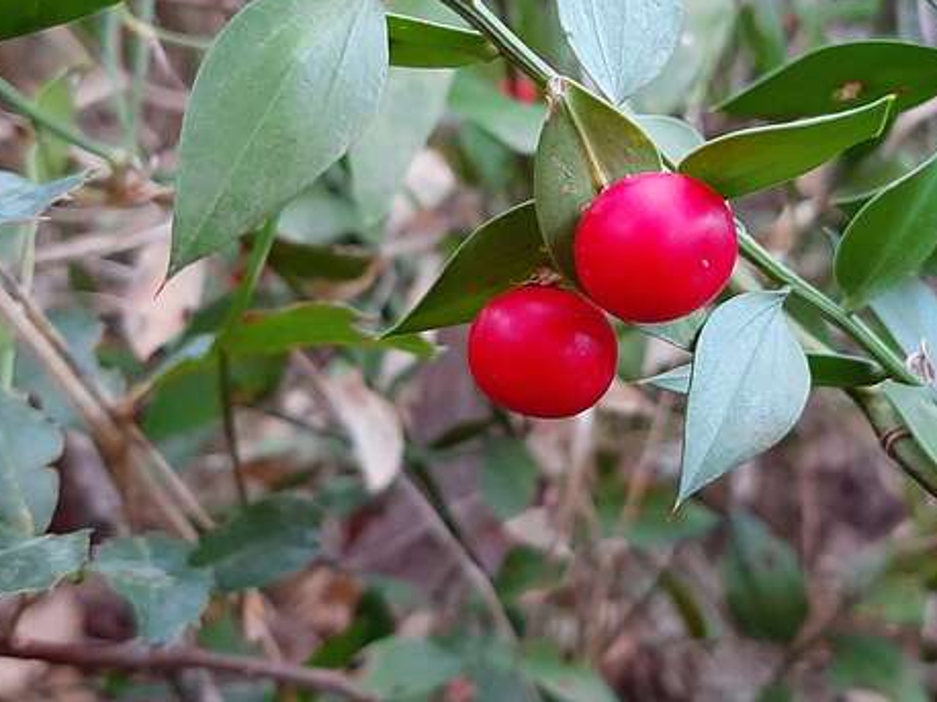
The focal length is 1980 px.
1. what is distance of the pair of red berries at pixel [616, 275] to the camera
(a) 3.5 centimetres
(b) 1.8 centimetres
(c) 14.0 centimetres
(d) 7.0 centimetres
(c) 14.0 centimetres
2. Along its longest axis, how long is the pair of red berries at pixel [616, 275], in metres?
0.022 metres.
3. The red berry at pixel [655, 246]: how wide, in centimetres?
1.2 centimetres.
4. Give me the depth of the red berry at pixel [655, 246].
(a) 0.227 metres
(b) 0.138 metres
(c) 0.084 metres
(b) 0.138 metres
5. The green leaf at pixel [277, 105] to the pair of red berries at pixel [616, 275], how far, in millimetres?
27 millimetres.
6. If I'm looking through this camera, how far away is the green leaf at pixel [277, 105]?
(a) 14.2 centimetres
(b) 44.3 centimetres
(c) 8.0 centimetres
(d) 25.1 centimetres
(a) 14.2 centimetres
